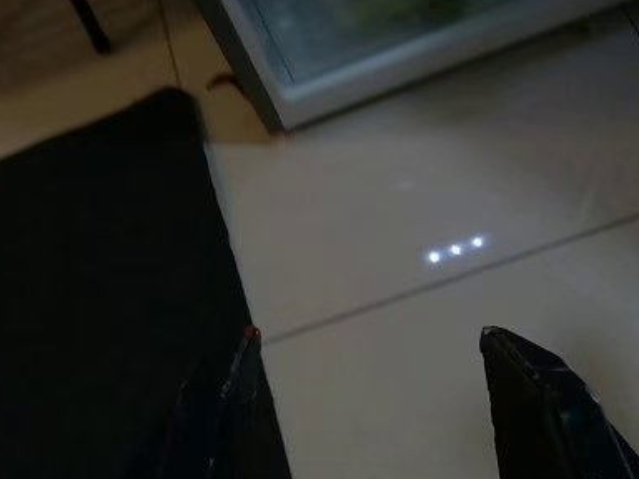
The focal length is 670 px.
Q: Which of these is closer to the viewer: the point at column 543, row 458 or the point at column 433, row 92? Tell me briefly.
A: The point at column 543, row 458 is closest.
Q: Less than 100 centimeters from the camera: is that where the point at column 549, row 285 is? Write 1 for yes and 0 for no.
A: 1
Q: Depth reading at the point at column 525, row 243? Tell me briefly.
A: Estimated at 60.1 centimeters.
Q: What's the as-the-crow-flies distance from the point at column 290, row 353 to the point at column 240, row 218? Tell me briefly.
A: Roughly 14.7 centimeters in a straight line.
Q: Where along the depth axis is the point at column 240, row 218, counting from the camera? Tell me briefly.
A: About 66.5 centimeters.
Q: How far does the camera sit from the point at column 290, row 353? Tell me briefly.
A: It's about 60.6 centimeters away.
